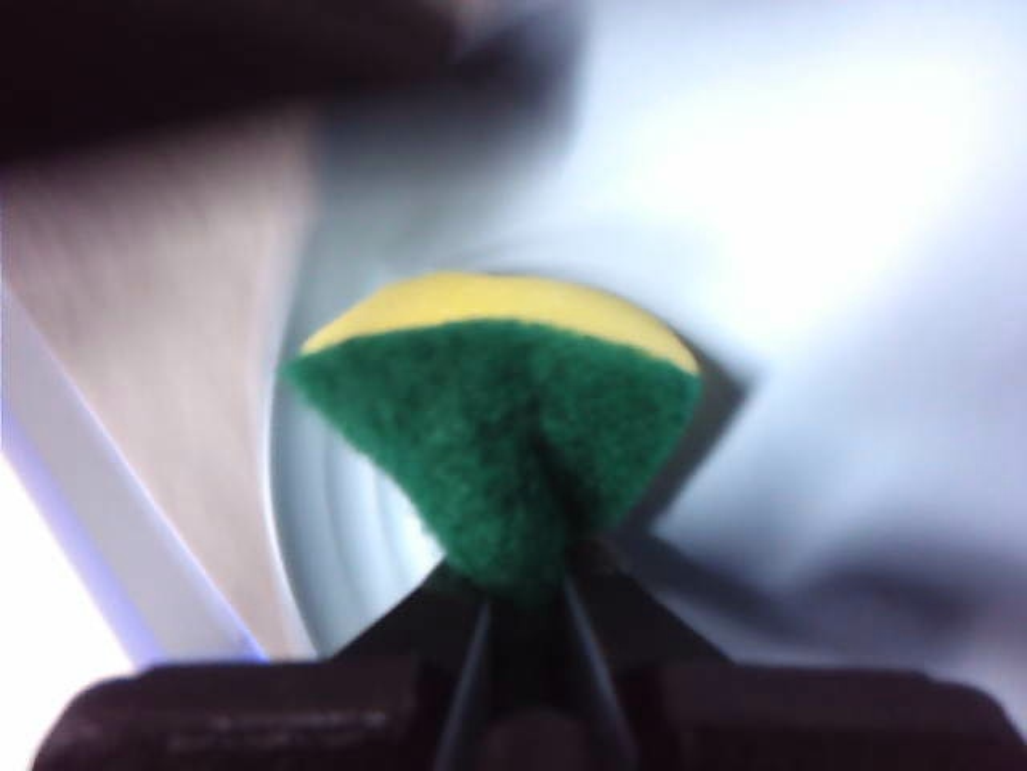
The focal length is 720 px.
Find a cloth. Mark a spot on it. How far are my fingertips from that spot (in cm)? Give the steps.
Where the fingertips would meet: at (525, 523), depth ≈ 13.4 cm
Cloth: at (499, 436), depth ≈ 9.9 cm
Ahead = object depth - fingertip depth = 9.9 - 13.4 = -3.5 cm
Right of the fingertips ≈ -0.3 cm
Down from the fingertips ≈ -1.9 cm
Total distance = sqrt(ahead^2 + right^2 + down^2) = sqrt((-3.5)^2 + (-0.3)^2 + (-1.9)^2) = 4.0 cm
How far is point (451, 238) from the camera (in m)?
0.139
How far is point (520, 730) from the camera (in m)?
0.072
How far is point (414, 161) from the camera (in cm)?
13.9
